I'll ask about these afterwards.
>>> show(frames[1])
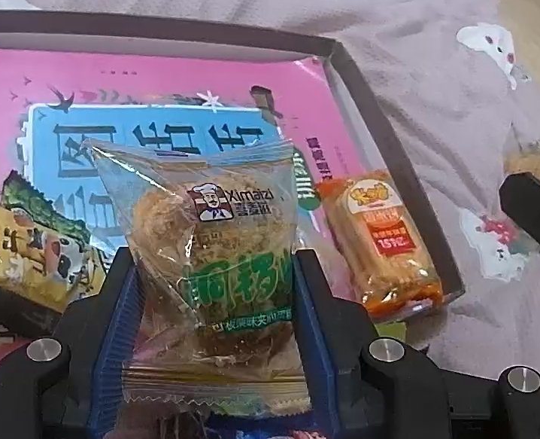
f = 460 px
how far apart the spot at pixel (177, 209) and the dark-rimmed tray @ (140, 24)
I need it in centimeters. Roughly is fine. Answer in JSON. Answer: {"value_cm": 23}
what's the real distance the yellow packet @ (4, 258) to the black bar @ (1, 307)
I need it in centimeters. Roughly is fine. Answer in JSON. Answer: {"value_cm": 3}
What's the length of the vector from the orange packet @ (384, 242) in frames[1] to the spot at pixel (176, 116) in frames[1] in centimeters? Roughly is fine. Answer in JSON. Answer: {"value_cm": 15}
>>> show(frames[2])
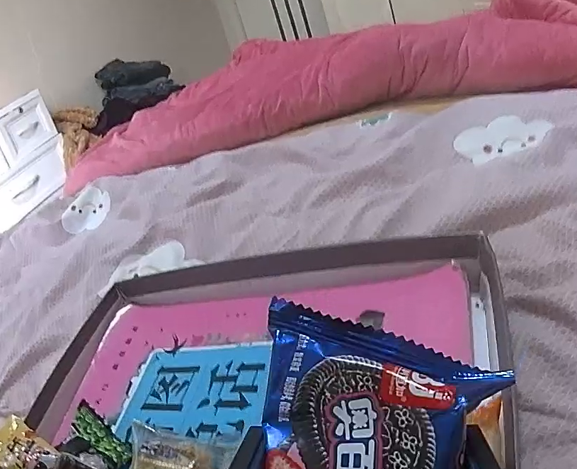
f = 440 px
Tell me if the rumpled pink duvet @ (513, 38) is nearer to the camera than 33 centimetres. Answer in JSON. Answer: {"value": false}
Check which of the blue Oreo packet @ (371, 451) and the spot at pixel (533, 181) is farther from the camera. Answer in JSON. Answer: {"value": "spot at pixel (533, 181)"}
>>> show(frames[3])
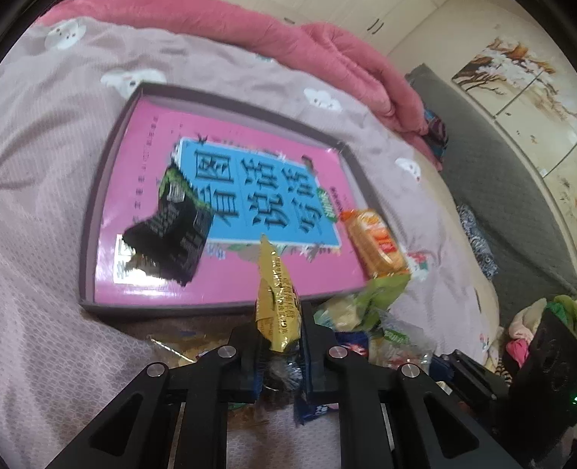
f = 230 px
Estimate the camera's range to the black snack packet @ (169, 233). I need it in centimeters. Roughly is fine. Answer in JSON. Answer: {"value_cm": 12}
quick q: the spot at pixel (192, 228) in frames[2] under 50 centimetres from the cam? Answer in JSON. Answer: {"value": true}
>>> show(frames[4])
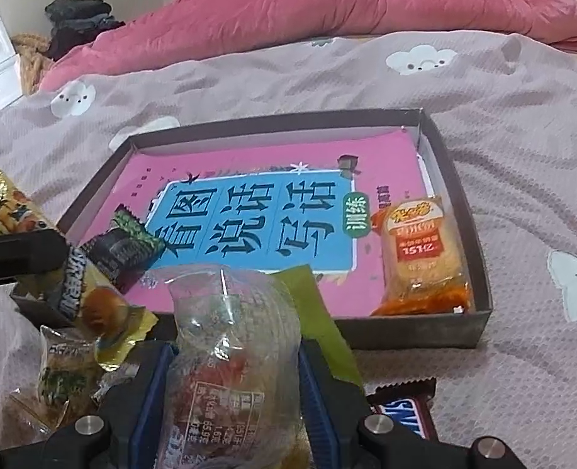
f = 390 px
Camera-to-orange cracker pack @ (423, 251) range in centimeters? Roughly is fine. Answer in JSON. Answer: {"value_cm": 19}
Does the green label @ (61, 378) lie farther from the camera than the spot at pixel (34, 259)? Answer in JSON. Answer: {"value": true}
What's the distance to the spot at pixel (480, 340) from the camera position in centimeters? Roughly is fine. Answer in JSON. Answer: {"value_cm": 18}
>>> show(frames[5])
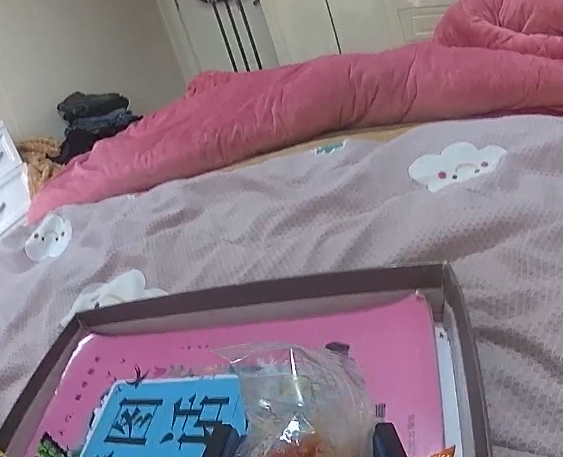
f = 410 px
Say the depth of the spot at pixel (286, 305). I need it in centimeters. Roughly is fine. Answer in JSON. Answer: {"value_cm": 27}
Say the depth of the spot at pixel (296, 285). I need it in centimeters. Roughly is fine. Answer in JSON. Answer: {"value_cm": 27}
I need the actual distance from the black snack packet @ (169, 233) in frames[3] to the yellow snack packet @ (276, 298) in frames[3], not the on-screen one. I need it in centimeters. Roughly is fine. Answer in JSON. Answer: {"value_cm": 7}
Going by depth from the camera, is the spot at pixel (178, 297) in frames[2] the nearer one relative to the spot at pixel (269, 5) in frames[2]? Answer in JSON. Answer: {"value": true}
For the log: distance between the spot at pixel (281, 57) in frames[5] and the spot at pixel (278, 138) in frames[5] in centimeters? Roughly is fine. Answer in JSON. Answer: {"value_cm": 207}
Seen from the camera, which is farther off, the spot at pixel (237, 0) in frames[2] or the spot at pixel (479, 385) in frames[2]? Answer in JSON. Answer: {"value": "spot at pixel (237, 0) in frames[2]"}
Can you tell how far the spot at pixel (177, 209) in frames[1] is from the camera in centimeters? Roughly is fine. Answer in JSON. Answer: {"value_cm": 10}
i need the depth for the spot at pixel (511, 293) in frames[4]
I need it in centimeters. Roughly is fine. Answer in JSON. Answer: {"value_cm": 20}
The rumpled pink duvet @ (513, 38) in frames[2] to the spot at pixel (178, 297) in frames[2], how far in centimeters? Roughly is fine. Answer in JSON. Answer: {"value_cm": 59}
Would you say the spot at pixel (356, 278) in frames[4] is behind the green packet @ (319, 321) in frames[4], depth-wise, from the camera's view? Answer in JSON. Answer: {"value": true}
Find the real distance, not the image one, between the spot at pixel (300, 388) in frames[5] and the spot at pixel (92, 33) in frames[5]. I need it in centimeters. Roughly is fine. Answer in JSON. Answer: {"value_cm": 290}
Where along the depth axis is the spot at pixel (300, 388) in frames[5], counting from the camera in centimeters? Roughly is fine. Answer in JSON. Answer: {"value_cm": 10}
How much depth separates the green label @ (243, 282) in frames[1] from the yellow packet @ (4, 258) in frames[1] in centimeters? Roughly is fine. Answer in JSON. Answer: {"value_cm": 4}
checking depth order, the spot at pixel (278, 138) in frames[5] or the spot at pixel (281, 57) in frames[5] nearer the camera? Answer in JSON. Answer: {"value": "spot at pixel (278, 138) in frames[5]"}
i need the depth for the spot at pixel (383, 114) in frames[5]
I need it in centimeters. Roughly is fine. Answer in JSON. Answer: {"value_cm": 64}
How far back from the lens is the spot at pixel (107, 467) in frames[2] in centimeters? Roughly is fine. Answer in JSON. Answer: {"value_cm": 21}
